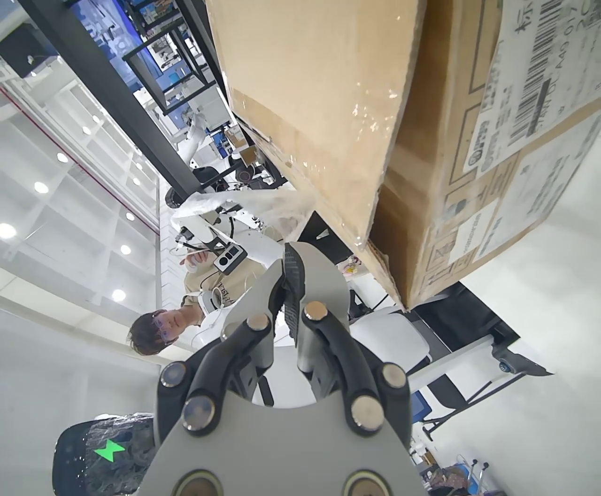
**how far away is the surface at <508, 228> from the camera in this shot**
16.0 cm

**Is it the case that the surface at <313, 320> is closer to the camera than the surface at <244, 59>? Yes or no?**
yes

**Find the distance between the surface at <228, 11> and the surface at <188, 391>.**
25.2 cm

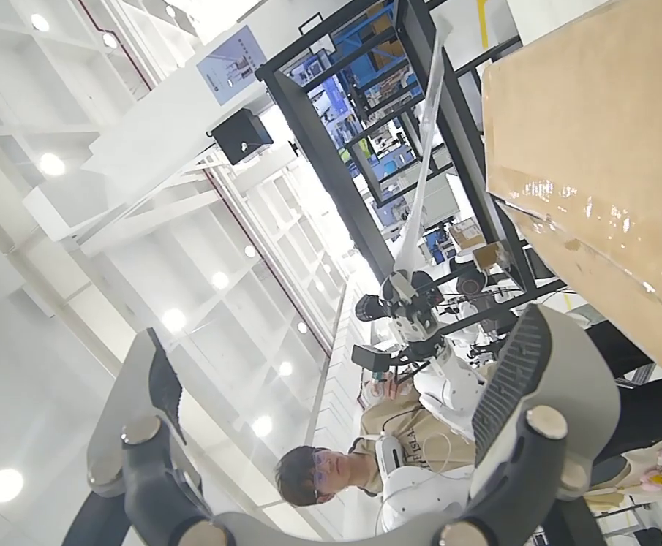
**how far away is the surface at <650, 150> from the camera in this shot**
13.8 cm

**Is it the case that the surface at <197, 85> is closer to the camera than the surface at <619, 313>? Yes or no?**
no

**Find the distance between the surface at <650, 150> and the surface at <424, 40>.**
76.0 cm

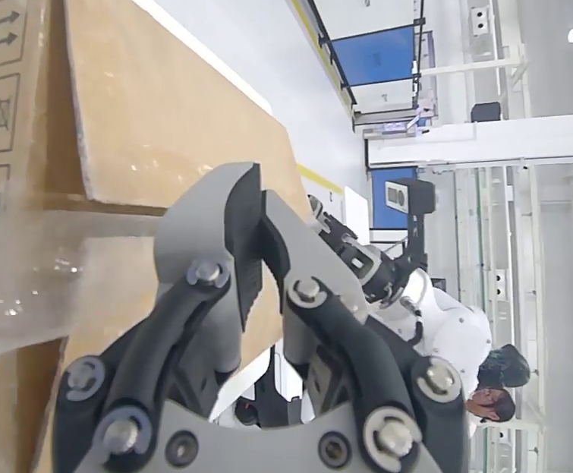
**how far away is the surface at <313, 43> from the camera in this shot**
352.8 cm

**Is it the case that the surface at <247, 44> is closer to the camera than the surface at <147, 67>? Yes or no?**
no

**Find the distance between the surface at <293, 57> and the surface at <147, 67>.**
312.8 cm

